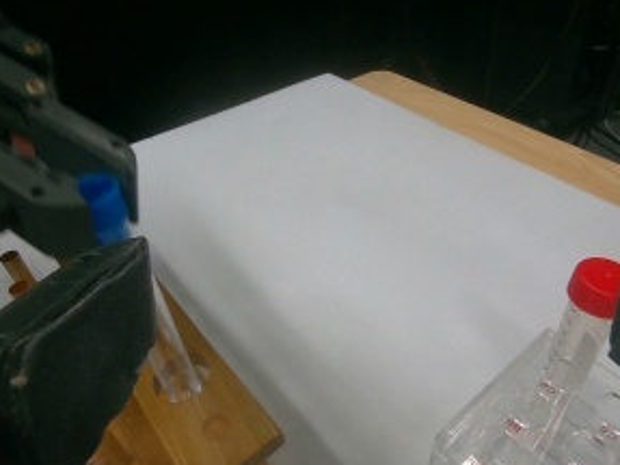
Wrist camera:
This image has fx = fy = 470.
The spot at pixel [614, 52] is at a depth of 138.7 cm.
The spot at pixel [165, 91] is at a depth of 98.0 cm.
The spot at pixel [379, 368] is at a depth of 28.3 cm.
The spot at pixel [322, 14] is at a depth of 125.5 cm.
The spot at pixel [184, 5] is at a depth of 94.6 cm.
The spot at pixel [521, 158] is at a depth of 47.6 cm.
